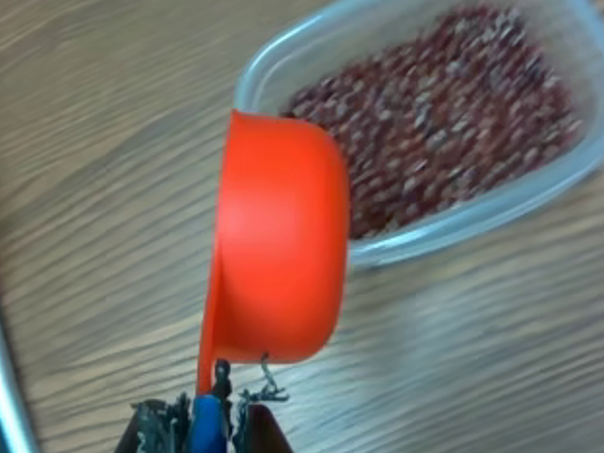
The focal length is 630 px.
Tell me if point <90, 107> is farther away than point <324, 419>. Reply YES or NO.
YES
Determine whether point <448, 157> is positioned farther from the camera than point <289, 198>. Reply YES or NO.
YES
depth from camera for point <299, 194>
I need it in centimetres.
approximately 13.1 cm
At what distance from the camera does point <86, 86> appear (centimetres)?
approximately 38.7 cm
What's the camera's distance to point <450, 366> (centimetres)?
approximately 32.7 cm
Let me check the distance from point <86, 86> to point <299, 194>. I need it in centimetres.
approximately 30.3 cm
